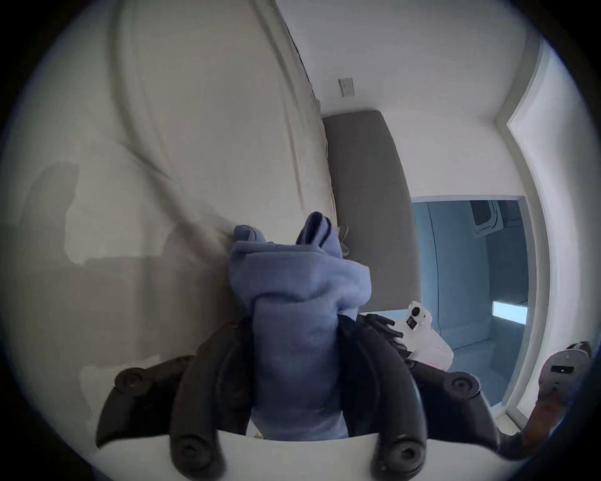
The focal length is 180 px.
The spot at 321,146 and the spot at 250,249 differ in depth, and the closer of them is the spot at 250,249.
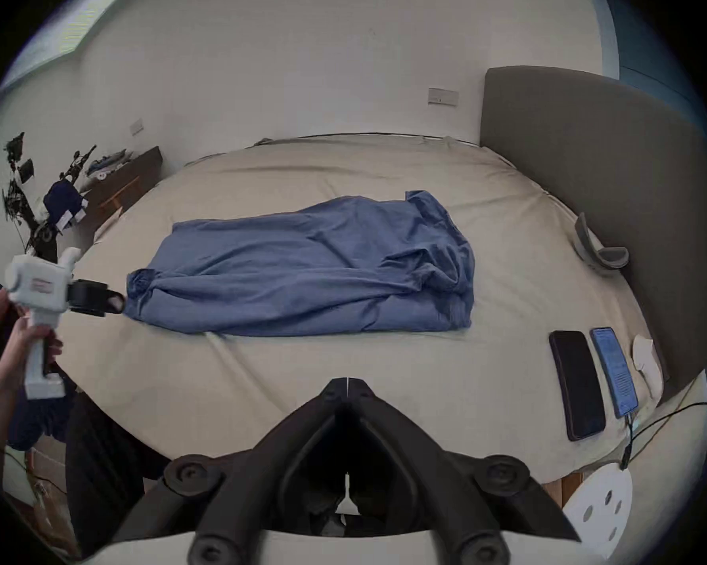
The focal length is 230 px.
The spot at 268,361 and the spot at 365,100 differ in depth, and the closer of them is the spot at 268,361.
